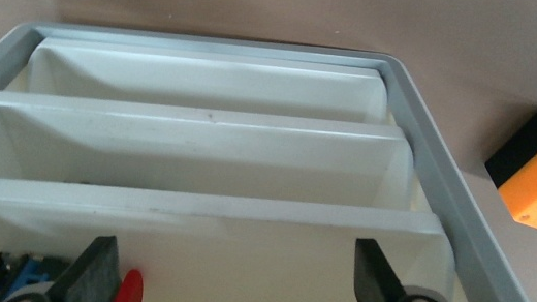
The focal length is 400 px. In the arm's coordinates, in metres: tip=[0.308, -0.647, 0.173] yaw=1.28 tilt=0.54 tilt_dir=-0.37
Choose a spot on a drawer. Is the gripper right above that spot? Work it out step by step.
Drawer: at (187, 206)
Going straight down, the gripper lands at: (243, 199)
Error right in the picture ≈ -0.026 m
Error up in the picture ≈ 0.000 m
Picture right, in the arm's axes = (cos(yaw), sin(yaw)) = (cos(1.28), sin(1.28)) = (0.287, 0.958)
Picture up, in the arm's axes = (-sin(yaw), cos(yaw)) = (-0.958, 0.287)
Move = error right × picture right + error up × picture up = -0.026 × (0.287, 0.958) + 0.000 × (-0.958, 0.287) = (-0.007, -0.025) m
Goal = tip + move = (0.308, -0.647) + (-0.007, -0.025) = (0.301, -0.672) m
Length of the move = √((-0.007)² + (-0.025)²) = 0.026 m
Lined up (within 0.02 m)? 0.026 ≥ 0.02, so no
